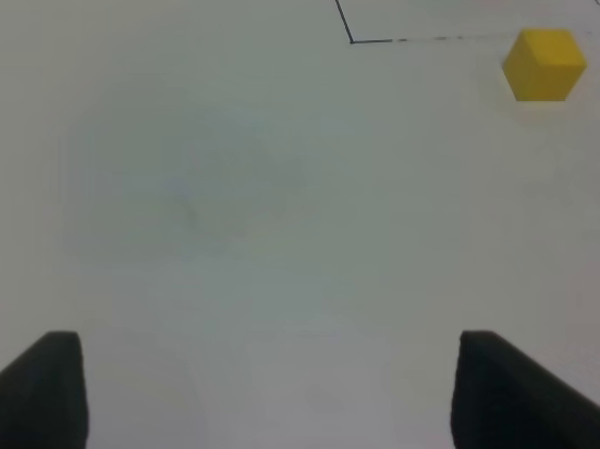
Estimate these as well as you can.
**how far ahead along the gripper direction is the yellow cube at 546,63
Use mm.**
roughly 372 millimeters

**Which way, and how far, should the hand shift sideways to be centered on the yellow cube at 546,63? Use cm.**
right: 20.5 centimeters

